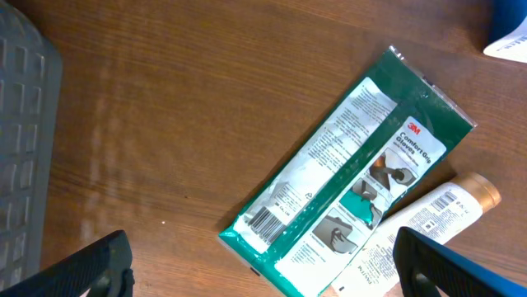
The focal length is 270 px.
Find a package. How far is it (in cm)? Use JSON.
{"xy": [450, 207], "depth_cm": 30.2}
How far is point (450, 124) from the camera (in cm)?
32.1
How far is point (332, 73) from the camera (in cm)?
32.7
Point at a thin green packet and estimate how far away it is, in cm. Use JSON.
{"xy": [392, 128], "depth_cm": 31.9}
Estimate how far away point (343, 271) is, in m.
0.318
